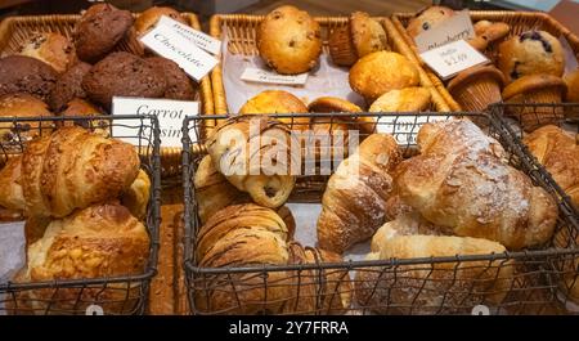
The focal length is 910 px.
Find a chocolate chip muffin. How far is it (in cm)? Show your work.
Pixel: (122, 79)
Edges: (82, 81), (164, 77)
Size in pixels = √((164 − 82)² + (81 − 77)²) = 82 px
Actual size ≈ 9.5 cm
Distance from the camera = focal length × actual size / size in pixels = 910 × 9.5 / 82 = 105.4 cm
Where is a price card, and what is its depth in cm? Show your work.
Pixel: (158, 110)
Edges: (112, 113), (198, 111)
Size in pixels = √((198 − 112)² + (113 − 111)²) = 86 px
Actual size ≈ 9.8 cm
Distance from the camera = focal length × actual size / size in pixels = 910 × 9.8 / 86 = 103.7 cm
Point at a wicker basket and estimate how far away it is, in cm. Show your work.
Pixel: (247, 48)
Edges: (211, 35), (427, 71)
Size in pixels = √((427 − 211)² + (71 − 35)²) = 219 px
Actual size ≈ 31.3 cm
Distance from the camera = focal length × actual size / size in pixels = 910 × 31.3 / 219 = 130.1 cm
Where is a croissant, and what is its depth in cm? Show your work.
Pixel: (474, 188)
Edges: (416, 156), (552, 234)
Size in pixels = √((552 − 416)² + (234 − 156)²) = 157 px
Actual size ≈ 14.4 cm
Distance from the camera = focal length × actual size / size in pixels = 910 × 14.4 / 157 = 83.5 cm
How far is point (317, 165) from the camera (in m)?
0.973
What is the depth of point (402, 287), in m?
0.794
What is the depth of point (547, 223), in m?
0.835
